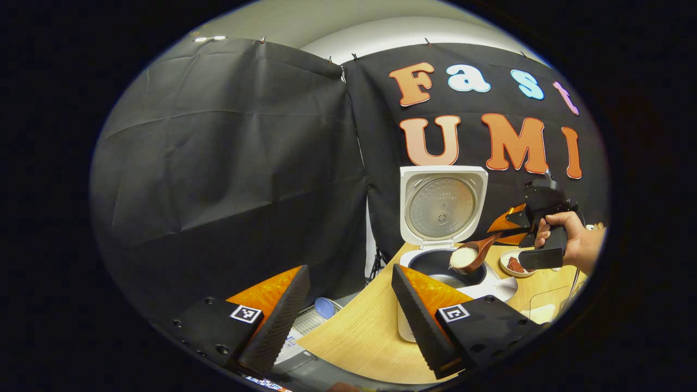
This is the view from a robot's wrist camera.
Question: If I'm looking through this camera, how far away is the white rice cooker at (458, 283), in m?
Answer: 0.393 metres

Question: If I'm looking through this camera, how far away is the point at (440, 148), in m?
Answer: 0.759 metres

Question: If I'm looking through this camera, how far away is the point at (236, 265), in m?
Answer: 0.497 metres

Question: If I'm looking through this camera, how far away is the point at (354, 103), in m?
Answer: 1.008 metres

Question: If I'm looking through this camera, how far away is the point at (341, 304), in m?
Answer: 1.090 metres

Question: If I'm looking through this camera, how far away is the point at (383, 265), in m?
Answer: 1.254 metres

